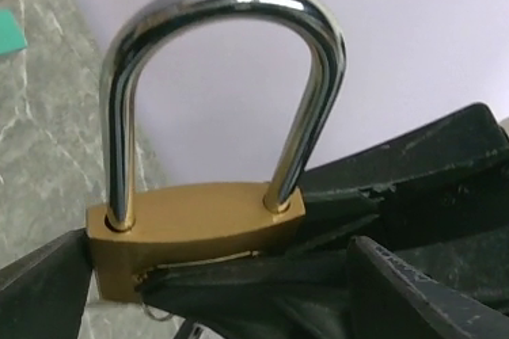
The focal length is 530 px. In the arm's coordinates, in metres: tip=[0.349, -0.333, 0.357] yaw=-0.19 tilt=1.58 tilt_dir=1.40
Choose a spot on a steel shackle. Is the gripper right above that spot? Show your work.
Steel shackle: at (120, 137)
Spot straight below the gripper: (218, 244)
Gap right in the image ≈ -0.050 m
Gap up in the image ≈ -0.006 m (as if seen from straight overhead; perspective puts the point's pixel above the landing spot)
Image right, in the arm's axes = (cos(yaw), sin(yaw)) = (cos(-0.19), sin(-0.19)) = (0.982, -0.189)
Image up, in the arm's axes = (-sin(yaw), cos(yaw)) = (0.189, 0.982)
Move = gap right × image right + gap up × image up = -0.050 × (0.982, -0.189) + (-0.006) × (0.189, 0.982) = (-0.050, 0.004) m
Goal = tip + move = (0.349, -0.333) + (-0.050, 0.004) = (0.299, -0.329) m
Distance to move = √((-0.050)² + 0.004²) = 0.050 m
Lined up (within 0.02 m)? 0.050 ≥ 0.02, so no
